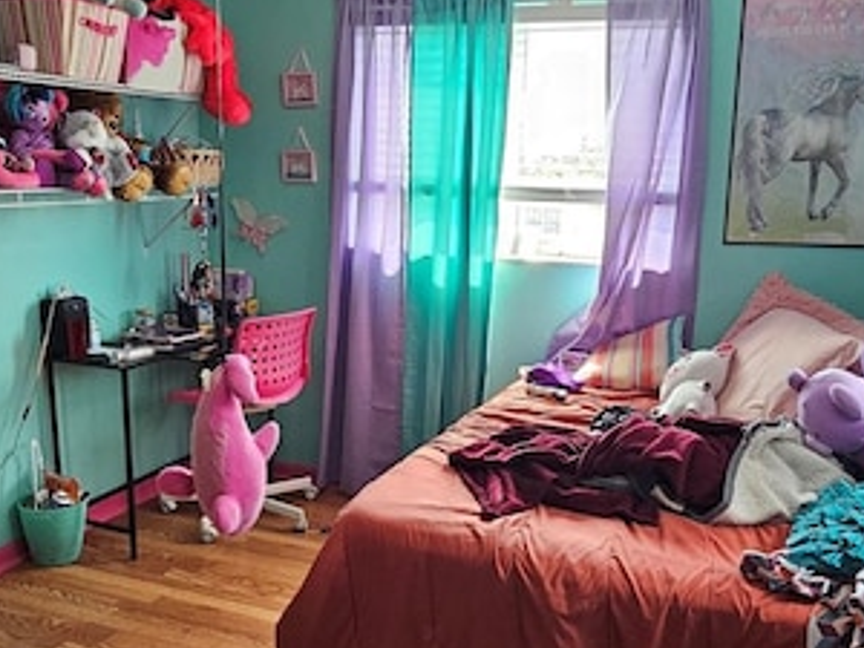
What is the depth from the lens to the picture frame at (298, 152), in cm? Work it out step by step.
Opposite edges: (298, 128), (298, 184)
Real span across the line of sight ~ 25.3 cm
Span in pixels = 184 - 128 = 56 px
Focal length ~ 920 px
Depth = focal length * real span / span in pixels = 920 * 25.3 / 56 = 415.6 cm
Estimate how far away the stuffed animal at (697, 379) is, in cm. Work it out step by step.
Opposite edges: (655, 415), (729, 349)
Real span across the line of sight ~ 34.0 cm
Span in pixels = sqrt((729 - 655)**2 + (415 - 349)**2) = 99 px
Depth = focal length * real span / span in pixels = 920 * 34.0 / 99 = 316.0 cm
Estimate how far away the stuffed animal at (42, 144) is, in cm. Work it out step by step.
Opposite edges: (22, 84), (56, 185)
Real span across the line of sight ~ 36.4 cm
Span in pixels = sqrt((56 - 22)**2 + (185 - 84)**2) = 107 px
Depth = focal length * real span / span in pixels = 920 * 36.4 / 107 = 313.0 cm
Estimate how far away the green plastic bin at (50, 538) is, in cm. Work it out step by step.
Opposite edges: (16, 523), (87, 523)
Real span across the line of sight ~ 25.9 cm
Span in pixels = 87 - 16 = 71 px
Depth = focal length * real span / span in pixels = 920 * 25.9 / 71 = 335.6 cm
